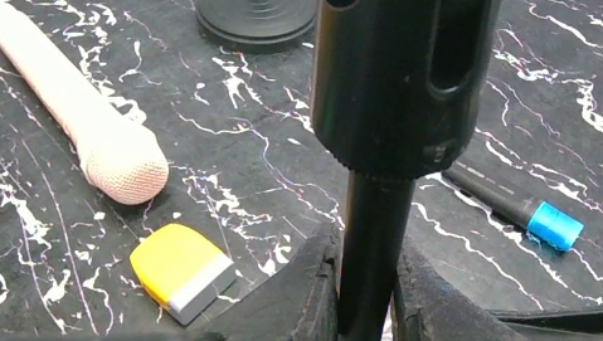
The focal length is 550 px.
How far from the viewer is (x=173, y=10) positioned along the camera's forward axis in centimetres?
51.7

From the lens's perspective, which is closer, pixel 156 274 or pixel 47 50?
pixel 156 274

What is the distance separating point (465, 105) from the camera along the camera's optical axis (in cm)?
7.7

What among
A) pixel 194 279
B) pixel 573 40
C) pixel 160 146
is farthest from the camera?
pixel 573 40

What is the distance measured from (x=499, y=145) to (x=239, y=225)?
8.37 inches

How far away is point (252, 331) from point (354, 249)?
30mm

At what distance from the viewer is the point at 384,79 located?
0.240ft

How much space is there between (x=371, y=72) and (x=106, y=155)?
310 mm

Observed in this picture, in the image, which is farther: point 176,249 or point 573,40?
point 573,40

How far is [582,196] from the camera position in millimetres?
389

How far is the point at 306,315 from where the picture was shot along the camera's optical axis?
0.087 m

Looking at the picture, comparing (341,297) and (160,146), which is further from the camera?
(160,146)

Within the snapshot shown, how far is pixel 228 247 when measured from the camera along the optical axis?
36.1cm

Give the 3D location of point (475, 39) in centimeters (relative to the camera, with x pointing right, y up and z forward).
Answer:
(2.4, 1.8, 7.1)

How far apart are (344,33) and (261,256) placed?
29.4 cm

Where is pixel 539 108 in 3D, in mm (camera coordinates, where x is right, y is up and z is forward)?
(206, 53, 448)

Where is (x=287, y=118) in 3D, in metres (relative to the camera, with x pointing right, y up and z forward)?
(-0.009, 0.040, 0.433)

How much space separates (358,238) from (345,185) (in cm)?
29.2

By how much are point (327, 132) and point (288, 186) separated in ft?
1.017

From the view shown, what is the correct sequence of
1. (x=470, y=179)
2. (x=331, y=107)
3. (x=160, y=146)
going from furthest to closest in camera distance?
(x=160, y=146) > (x=470, y=179) > (x=331, y=107)

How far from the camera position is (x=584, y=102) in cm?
45.5

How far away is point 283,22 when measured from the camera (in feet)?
1.602

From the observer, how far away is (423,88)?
0.240 ft
